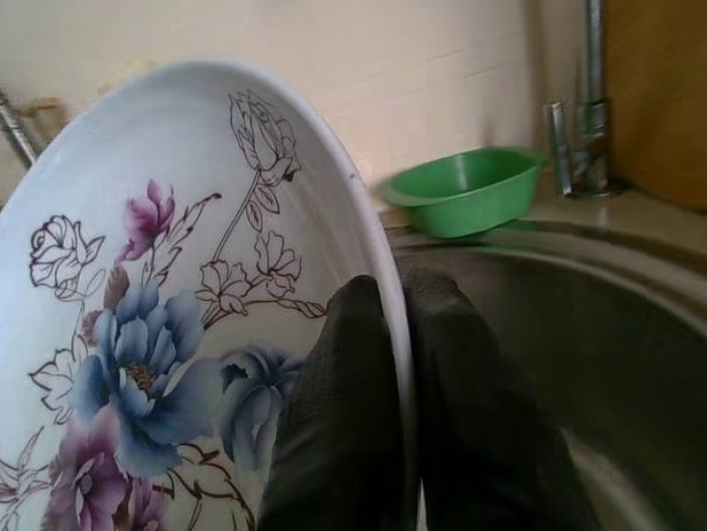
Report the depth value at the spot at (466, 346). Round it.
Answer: Estimated at 6 centimetres.
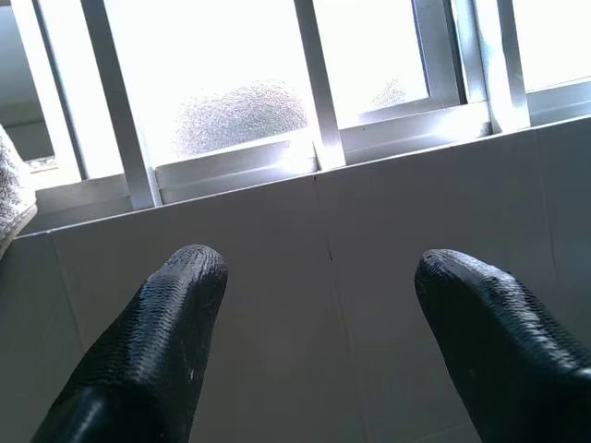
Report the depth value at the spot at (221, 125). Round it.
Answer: Estimated at 42 centimetres.
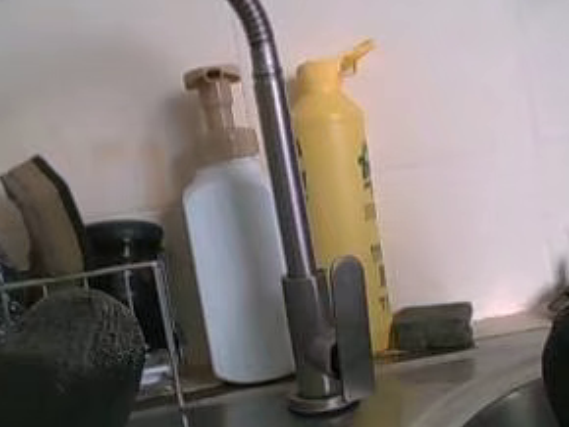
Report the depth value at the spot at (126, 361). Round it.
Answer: Estimated at 9 centimetres.
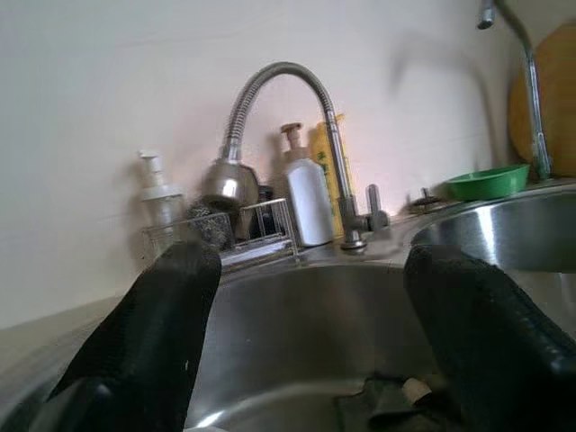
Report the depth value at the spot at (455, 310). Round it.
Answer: Estimated at 8 centimetres.
